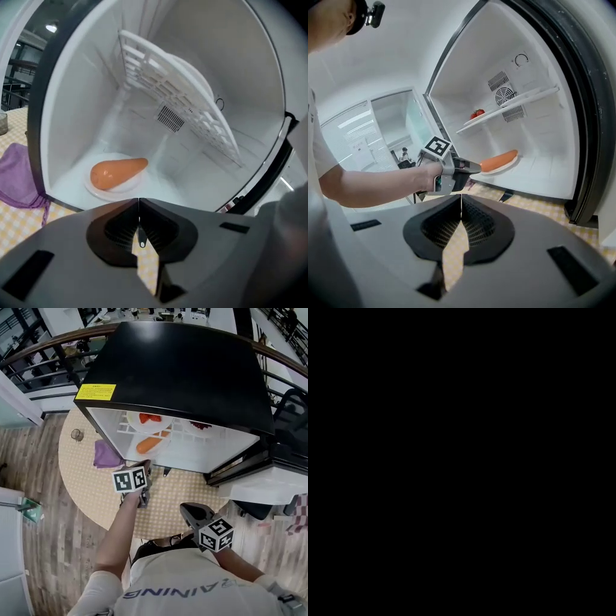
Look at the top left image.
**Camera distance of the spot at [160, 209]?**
74 millimeters

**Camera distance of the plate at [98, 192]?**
127 millimeters

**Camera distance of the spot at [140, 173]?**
243 millimeters

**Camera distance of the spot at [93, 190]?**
122 millimeters

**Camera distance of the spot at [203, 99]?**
93 millimeters

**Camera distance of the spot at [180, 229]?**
47 millimeters

